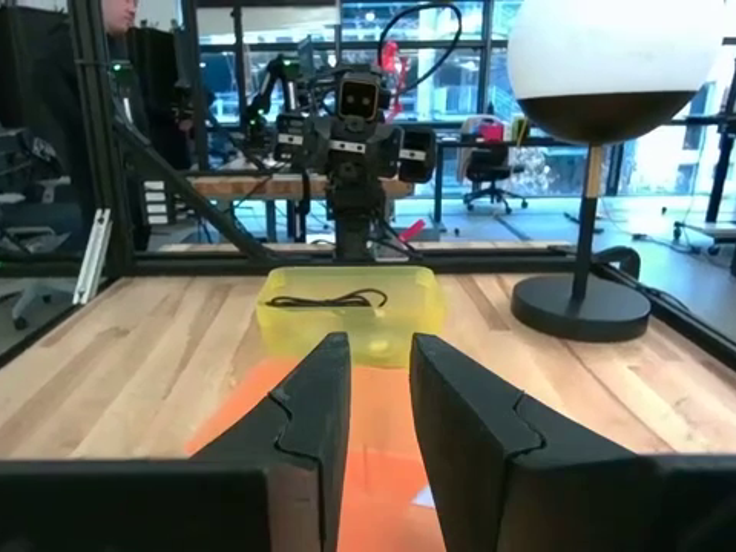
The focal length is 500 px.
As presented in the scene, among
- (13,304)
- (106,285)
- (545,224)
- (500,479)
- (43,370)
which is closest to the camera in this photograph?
(500,479)

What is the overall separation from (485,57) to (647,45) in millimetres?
4361

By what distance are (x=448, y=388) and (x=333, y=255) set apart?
70.4cm

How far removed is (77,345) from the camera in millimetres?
532

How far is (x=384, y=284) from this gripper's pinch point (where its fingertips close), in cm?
45.7

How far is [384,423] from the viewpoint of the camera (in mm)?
408

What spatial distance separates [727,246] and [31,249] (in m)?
4.430

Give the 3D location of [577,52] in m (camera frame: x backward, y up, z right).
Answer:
(-0.473, 0.208, 0.195)

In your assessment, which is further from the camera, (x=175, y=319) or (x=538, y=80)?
(x=175, y=319)

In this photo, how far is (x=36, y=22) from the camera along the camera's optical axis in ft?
8.517

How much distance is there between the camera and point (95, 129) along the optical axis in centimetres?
68.3

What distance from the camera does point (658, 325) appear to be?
0.594 metres

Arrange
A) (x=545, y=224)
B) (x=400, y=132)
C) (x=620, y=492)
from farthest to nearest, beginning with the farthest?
(x=545, y=224)
(x=400, y=132)
(x=620, y=492)

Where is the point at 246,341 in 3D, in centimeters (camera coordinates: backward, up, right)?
(-54.9, -7.3, -13.6)

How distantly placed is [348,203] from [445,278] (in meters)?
0.185

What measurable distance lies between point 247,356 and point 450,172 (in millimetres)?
4367

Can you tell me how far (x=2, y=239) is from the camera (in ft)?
2.474

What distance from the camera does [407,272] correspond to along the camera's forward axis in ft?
1.960

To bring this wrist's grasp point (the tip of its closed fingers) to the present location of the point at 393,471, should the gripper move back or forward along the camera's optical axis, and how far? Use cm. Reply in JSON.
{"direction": "forward", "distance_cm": 24.5}

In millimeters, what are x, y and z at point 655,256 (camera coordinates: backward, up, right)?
(-3810, 142, 2137)

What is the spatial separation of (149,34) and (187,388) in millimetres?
3039

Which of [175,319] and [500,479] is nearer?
[500,479]

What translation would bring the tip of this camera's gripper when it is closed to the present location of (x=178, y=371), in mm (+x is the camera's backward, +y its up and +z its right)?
(-374, -76, -193)

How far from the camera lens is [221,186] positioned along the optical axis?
172.7cm

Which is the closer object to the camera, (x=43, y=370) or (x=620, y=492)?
(x=620, y=492)

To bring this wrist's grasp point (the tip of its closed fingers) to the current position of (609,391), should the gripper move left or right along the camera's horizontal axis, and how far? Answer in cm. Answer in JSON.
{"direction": "right", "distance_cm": 21.3}

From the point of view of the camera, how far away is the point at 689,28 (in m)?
0.450
